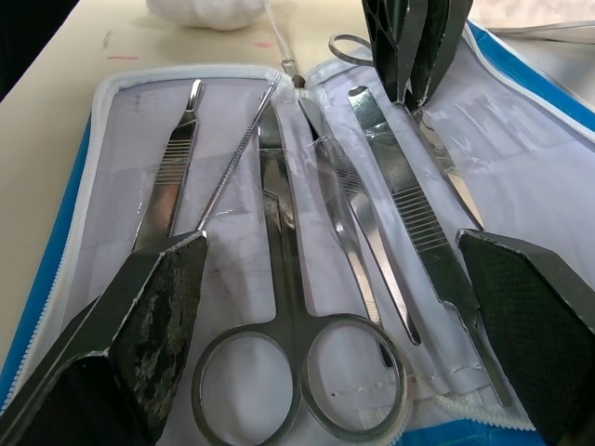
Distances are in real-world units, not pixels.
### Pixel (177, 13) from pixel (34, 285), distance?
6.1 in

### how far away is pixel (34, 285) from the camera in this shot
3.4 in

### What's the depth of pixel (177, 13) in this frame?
7.2 in

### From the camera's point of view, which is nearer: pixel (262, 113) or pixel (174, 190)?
pixel (174, 190)

